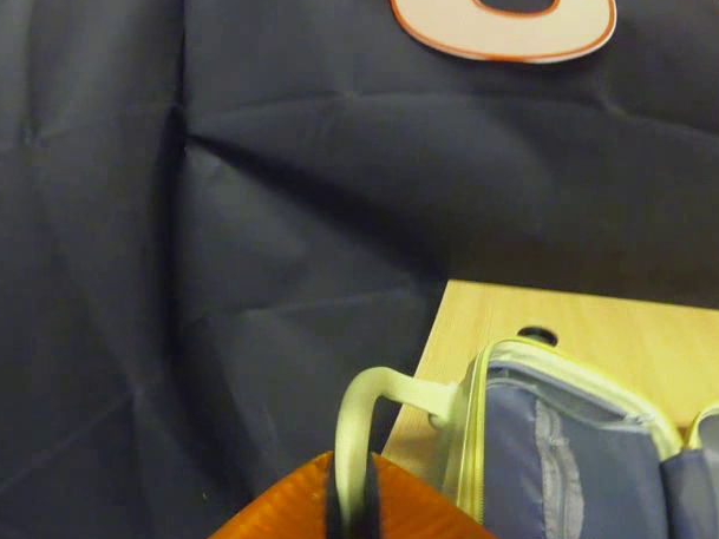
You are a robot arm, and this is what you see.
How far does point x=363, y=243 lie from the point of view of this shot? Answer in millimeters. 606
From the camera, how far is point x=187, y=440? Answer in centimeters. 54.1
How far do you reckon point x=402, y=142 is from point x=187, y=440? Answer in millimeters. 647
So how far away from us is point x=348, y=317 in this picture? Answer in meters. 0.624
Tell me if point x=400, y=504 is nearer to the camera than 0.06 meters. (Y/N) N
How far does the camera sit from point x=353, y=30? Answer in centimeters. 42.6
